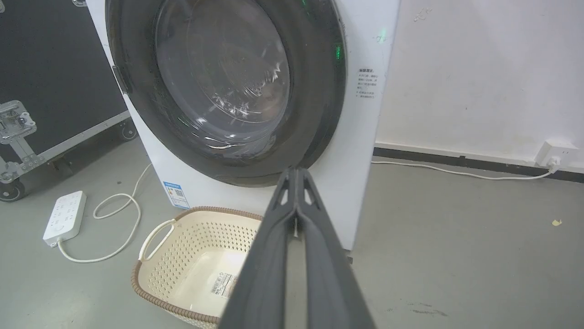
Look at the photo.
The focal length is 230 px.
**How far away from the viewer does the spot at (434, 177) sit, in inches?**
34.7 in.

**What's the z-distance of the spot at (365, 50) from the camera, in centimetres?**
I'd say 33.2 cm.

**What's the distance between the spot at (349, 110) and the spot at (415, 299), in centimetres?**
My estimate is 48.3 cm.

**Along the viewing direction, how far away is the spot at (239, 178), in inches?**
Roughly 20.3 in.

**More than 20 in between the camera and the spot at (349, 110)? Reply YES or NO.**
NO

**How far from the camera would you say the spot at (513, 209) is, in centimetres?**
It's about 72.2 cm away.

